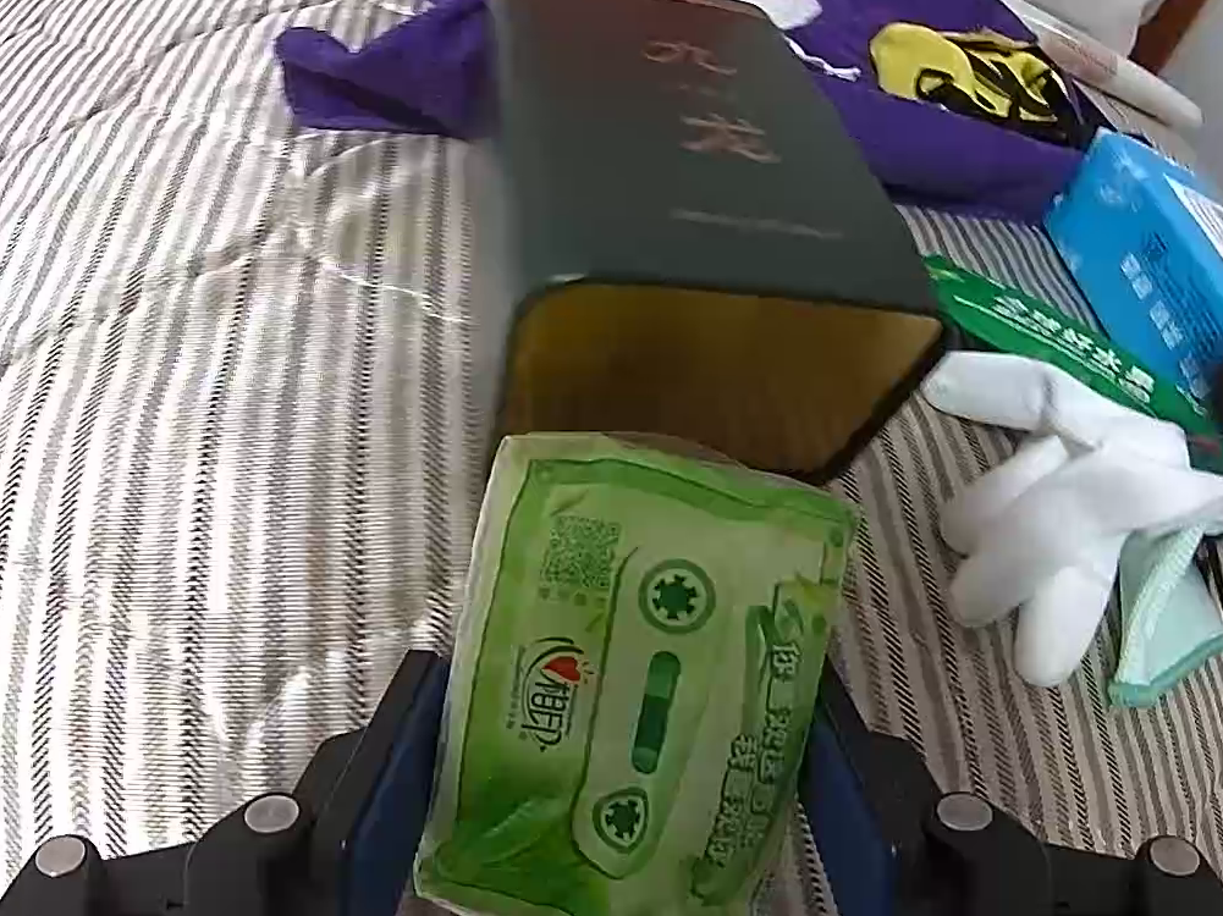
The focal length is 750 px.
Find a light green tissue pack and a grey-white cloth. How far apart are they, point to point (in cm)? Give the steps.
Light green tissue pack: pixel (651, 601), depth ≈ 9.6 cm
Grey-white cloth: pixel (61, 491), depth ≈ 12.7 cm
Gap in the image plane ≈ 12.3 cm
Depth gap = 12.7 − 9.6 = 3.1 cm
Distance = √(gap in the image plane² + depth gap²) = √(12.3² + 3.1²) = 12.7 cm
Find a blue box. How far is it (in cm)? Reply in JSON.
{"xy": [1153, 248], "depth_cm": 21.4}
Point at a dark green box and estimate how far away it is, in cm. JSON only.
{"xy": [692, 254], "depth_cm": 10.9}
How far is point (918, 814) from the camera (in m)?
0.076
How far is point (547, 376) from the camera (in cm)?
12.1
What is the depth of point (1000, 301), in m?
0.206
